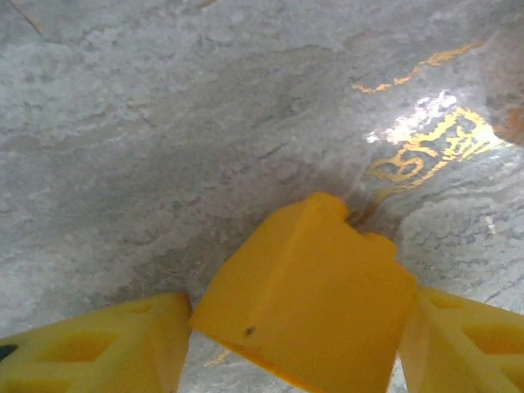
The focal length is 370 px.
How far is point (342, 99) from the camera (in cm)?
7.8
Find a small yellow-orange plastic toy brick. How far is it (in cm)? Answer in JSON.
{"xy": [311, 299], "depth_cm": 6.9}
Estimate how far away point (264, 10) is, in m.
0.071
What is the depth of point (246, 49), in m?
0.073
